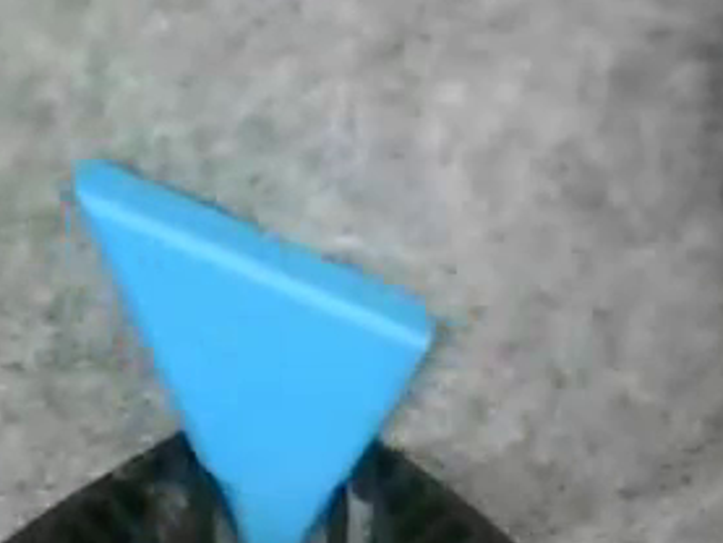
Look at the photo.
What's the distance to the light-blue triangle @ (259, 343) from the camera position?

Approximately 0.109m.

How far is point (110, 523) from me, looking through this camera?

I'd say 0.106m.

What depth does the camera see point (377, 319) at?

Looks like 0.109m.

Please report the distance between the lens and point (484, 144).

I'd say 0.108m.

